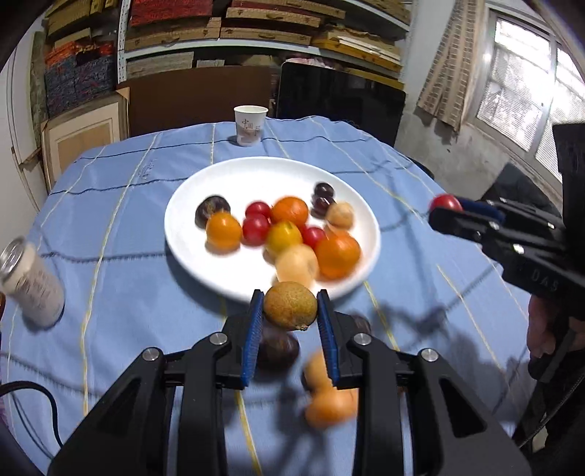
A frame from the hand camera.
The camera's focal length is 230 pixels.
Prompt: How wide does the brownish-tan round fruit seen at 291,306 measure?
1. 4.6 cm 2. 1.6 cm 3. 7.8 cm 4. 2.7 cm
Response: 4

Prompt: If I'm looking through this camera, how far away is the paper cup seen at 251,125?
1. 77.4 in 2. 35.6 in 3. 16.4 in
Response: 3

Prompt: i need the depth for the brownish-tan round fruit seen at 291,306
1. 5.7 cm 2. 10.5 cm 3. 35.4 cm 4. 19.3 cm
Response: 2

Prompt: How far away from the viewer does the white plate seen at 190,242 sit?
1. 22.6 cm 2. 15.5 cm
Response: 1

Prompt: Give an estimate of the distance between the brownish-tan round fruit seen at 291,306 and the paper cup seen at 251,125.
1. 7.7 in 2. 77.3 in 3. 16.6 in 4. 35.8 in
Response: 3

